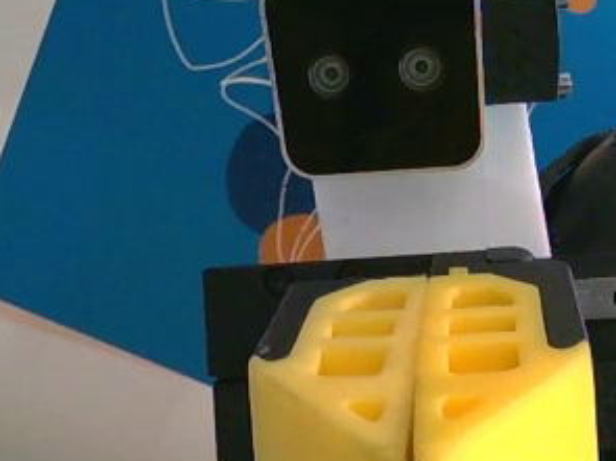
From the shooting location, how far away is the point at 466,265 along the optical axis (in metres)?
0.157

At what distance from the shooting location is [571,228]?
9.65 inches

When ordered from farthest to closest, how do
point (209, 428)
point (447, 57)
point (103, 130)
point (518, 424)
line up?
point (209, 428) > point (103, 130) > point (447, 57) > point (518, 424)

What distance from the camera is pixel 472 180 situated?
0.177 metres

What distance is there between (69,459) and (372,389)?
642 millimetres

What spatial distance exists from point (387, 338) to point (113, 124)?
53.2 cm

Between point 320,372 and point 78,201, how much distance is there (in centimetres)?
55.0

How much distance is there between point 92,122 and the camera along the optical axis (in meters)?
0.627

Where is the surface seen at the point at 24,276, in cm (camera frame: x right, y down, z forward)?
(-21.6, 3.7, 65.8)

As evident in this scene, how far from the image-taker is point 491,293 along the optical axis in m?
0.139

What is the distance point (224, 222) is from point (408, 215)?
1.535 ft

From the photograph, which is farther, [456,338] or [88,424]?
[88,424]

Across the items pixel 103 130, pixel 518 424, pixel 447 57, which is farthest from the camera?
pixel 103 130

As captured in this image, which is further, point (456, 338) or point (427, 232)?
point (427, 232)

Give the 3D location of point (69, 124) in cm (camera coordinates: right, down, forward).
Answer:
(-17.1, -7.6, 62.8)

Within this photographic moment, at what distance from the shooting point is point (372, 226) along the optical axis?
18.1 cm

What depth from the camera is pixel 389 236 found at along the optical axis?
7.12 inches

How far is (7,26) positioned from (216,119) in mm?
157

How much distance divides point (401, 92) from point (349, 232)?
0.033 metres

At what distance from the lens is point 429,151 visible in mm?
171

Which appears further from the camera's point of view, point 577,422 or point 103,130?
point 103,130

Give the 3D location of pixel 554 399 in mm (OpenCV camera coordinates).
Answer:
(32, 22, 103)

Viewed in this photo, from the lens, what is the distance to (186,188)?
2.084 ft
